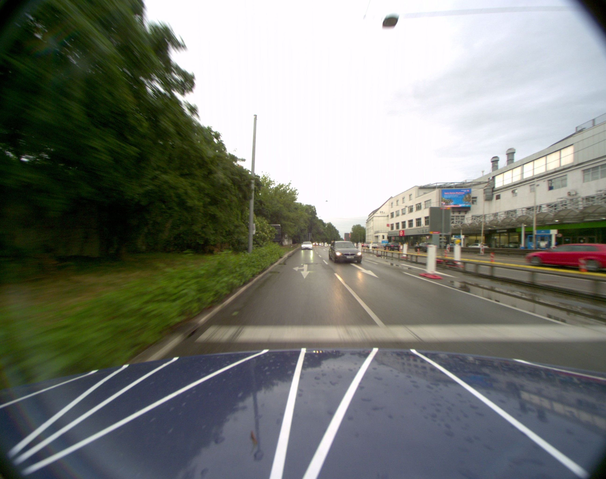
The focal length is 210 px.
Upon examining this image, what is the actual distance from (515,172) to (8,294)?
6028 cm

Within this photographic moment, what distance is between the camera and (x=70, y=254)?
9515 millimetres

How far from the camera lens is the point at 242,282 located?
22.6 ft

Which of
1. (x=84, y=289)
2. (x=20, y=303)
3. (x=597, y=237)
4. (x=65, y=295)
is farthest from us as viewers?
(x=597, y=237)

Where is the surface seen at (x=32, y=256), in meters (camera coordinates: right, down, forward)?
(-7.94, 0.44, 6.23)

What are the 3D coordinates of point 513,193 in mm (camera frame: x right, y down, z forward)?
(40021, -9254, 40718)

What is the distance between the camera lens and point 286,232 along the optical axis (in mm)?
35189

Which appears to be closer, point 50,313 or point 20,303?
point 50,313

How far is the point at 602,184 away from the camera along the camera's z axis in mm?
27038

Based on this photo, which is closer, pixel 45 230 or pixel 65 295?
pixel 65 295

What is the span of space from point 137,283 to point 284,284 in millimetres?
4769

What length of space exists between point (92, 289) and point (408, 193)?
67.4m

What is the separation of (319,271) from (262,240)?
40.4 feet

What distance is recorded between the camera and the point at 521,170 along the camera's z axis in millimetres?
38951

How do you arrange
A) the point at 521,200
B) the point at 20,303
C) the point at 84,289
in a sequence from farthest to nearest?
the point at 521,200 > the point at 84,289 > the point at 20,303

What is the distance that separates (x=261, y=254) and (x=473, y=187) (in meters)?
54.7

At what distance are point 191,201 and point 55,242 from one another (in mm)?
6297

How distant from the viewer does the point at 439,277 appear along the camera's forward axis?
9.20 meters

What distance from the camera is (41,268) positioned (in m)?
6.05

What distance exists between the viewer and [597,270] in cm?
1037

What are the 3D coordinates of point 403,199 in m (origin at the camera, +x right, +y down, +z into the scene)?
(30.11, -12.83, 64.33)

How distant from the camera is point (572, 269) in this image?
37.4 feet
